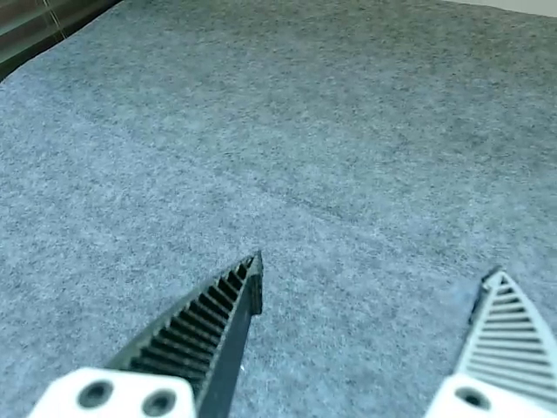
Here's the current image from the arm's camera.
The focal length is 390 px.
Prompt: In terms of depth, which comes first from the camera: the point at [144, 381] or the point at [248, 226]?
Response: the point at [144, 381]

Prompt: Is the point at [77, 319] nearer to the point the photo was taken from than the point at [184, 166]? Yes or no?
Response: yes

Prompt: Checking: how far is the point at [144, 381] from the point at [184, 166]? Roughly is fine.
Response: approximately 0.22 meters

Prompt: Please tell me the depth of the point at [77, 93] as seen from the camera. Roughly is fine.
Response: approximately 0.36 meters

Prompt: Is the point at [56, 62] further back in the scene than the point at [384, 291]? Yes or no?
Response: yes

